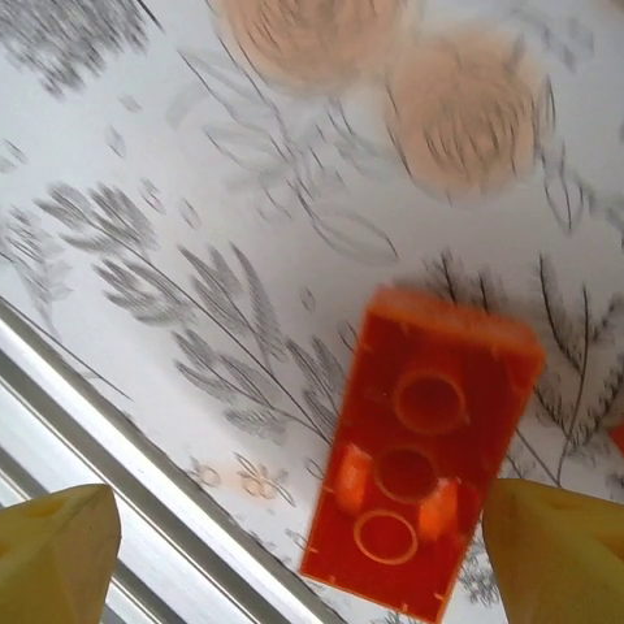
Operator: Does the right side of the frame lie nearer to the straddled red-orange brick located at (420,455) than the left side does?
Robot: Yes.
Operator: If a cloth is pulled across the picture starting from the right edge, which gets covered first: the metal rail located at (5,376) or the straddled red-orange brick located at (420,455)?
Robot: The straddled red-orange brick.
